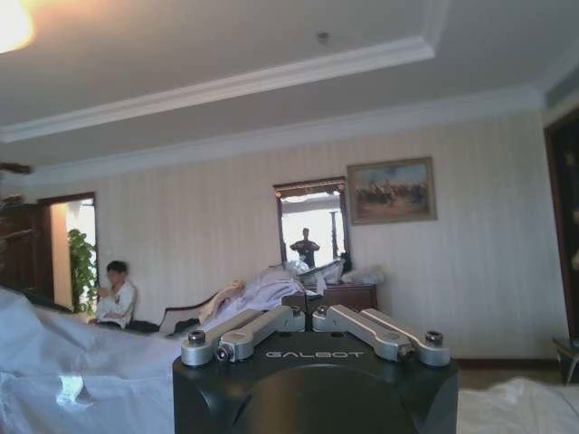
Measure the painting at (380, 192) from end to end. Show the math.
Real size ≈ 80.7 cm
Endpoints: (348, 196), (433, 188)
Size in the image = √((433 - 348)² + (196 - 188)²) = 85 px
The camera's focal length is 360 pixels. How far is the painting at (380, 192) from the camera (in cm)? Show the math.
Distance = focal length × real size / size in the image = 360 × 80.7 / 85 = 341.8 cm
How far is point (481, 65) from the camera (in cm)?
271.1
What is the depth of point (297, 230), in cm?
368.0
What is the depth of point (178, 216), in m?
4.116
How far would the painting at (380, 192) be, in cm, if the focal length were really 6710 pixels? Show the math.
Distance = focal length × real size / size in the image = 6710 × 80.7 / 85 = 6370.6 cm
